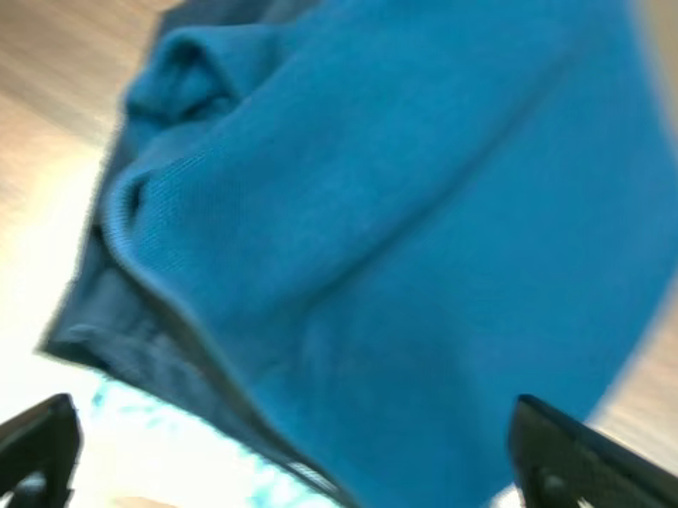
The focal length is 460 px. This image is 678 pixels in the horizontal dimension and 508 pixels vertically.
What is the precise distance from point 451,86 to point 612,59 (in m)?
0.078

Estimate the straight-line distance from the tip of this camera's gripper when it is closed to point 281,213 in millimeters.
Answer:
83

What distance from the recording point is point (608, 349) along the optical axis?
0.630 ft

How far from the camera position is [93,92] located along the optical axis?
11.53 inches

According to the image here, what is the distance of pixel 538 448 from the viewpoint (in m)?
0.087

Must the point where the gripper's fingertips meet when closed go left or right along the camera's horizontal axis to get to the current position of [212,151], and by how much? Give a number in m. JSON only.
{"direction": "left", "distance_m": 0.032}

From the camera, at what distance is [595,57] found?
19.6 cm

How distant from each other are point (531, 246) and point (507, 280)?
17mm

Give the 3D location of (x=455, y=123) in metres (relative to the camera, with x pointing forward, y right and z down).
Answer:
(0.176, 0.043, -0.049)

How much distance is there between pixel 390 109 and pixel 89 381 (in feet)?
0.803

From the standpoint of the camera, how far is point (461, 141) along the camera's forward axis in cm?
17.8

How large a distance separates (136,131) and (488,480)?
7.76 inches

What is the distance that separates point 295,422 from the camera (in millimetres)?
171

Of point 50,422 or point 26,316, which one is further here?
point 26,316

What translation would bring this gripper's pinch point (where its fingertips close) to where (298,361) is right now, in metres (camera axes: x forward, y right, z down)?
(0.076, -0.006, 0.006)

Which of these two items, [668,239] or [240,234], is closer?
[240,234]

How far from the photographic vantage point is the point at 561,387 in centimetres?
18.4

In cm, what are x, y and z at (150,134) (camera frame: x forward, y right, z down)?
(18.5, -7.9, -5.0)

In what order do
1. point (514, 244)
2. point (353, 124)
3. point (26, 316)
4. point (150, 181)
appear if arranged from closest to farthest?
1. point (150, 181)
2. point (353, 124)
3. point (514, 244)
4. point (26, 316)

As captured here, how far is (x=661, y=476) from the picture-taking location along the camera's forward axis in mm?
66

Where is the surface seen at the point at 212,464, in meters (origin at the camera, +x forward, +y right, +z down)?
(0.286, -0.081, 0.135)

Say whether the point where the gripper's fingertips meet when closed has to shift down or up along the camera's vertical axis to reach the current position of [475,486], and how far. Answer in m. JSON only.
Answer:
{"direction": "down", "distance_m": 0.054}

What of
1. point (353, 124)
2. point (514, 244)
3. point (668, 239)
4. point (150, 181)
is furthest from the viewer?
point (668, 239)

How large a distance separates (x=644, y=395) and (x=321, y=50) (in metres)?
0.360

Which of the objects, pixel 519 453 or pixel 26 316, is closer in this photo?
pixel 519 453

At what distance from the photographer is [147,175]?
0.150 metres
